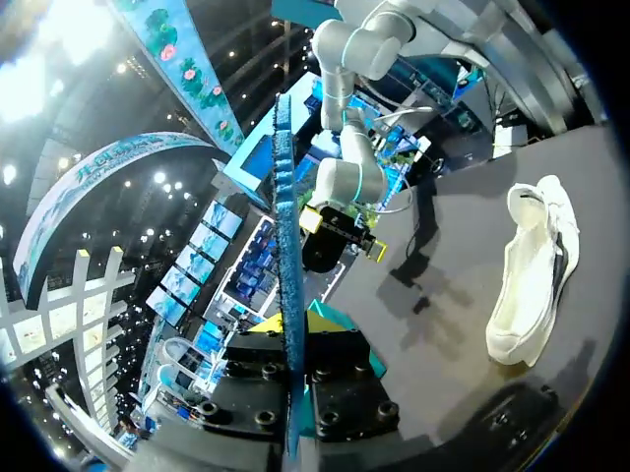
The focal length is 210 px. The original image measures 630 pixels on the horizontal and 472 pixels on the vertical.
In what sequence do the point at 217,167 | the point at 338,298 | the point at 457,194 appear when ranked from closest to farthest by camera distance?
1. the point at 457,194
2. the point at 338,298
3. the point at 217,167

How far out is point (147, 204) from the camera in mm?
4138

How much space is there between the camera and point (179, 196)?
516.9 cm

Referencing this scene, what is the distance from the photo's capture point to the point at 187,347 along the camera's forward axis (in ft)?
14.874

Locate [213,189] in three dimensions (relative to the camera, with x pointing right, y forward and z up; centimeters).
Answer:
(-315.1, 626.3, 152.8)

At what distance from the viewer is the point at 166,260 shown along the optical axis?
5.988 m

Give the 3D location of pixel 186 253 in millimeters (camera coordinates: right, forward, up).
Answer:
(-4076, 6103, -591)

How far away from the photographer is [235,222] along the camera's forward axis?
6.381 meters

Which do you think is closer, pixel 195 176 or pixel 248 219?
pixel 195 176

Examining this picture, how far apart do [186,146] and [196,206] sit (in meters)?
2.392

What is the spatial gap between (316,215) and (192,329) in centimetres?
759.5

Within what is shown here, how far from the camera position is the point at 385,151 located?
244.0cm

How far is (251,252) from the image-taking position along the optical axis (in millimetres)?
6359

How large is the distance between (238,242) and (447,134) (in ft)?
20.391

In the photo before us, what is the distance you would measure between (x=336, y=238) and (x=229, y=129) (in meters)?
6.005

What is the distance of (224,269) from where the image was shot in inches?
249.29

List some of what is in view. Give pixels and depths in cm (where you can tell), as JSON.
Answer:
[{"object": "shoe", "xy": [536, 266]}, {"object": "insole", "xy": [286, 247], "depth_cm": 7.0}]

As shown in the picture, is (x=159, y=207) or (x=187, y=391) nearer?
(x=187, y=391)
